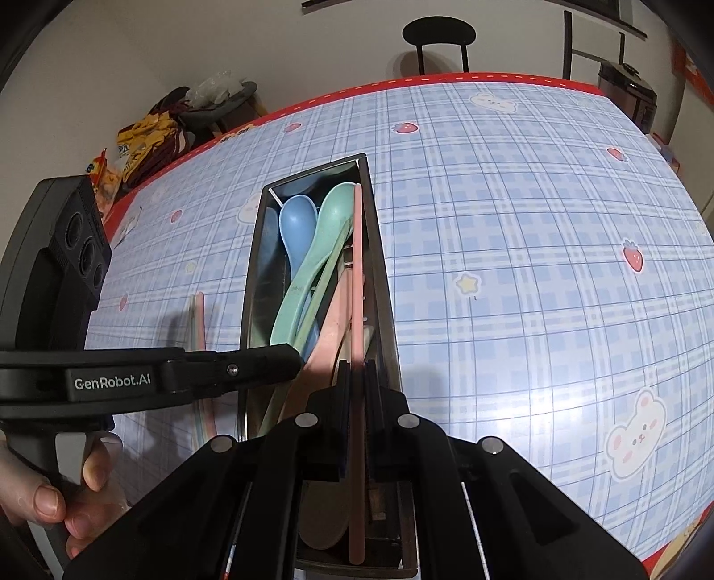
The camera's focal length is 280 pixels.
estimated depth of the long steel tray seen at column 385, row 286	6in
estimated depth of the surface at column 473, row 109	10in
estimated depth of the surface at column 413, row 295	7in
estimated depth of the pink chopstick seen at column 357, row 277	6in
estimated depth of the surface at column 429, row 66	31in
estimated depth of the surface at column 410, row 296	7in
